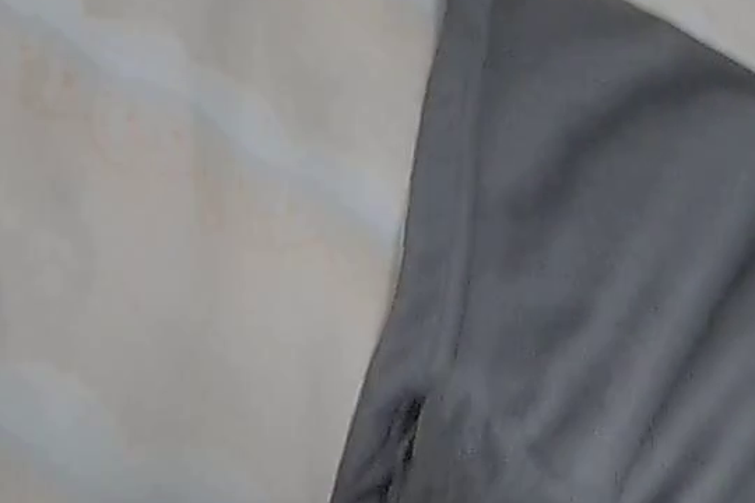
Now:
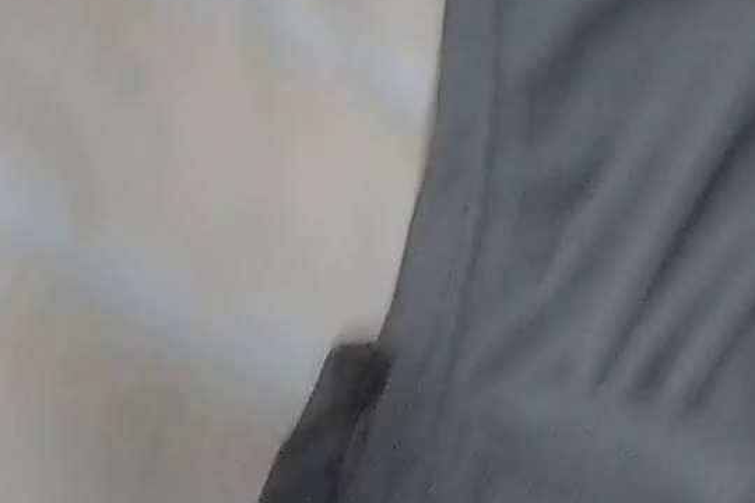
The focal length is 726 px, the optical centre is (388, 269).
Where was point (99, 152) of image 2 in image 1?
[17, 272]
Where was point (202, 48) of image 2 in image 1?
[144, 156]
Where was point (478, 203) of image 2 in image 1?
[452, 341]
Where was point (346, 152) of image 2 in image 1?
[301, 280]
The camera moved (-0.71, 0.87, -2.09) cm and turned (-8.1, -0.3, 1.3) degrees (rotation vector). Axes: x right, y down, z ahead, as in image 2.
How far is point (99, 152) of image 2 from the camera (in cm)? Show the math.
Match in image 1: (17, 272)
Lens distortion: too large to triangulate
Depth ≈ 14.4 cm
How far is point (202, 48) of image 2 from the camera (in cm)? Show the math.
Match in image 1: (144, 156)
Lens distortion: too large to triangulate
Depth ≈ 16.1 cm
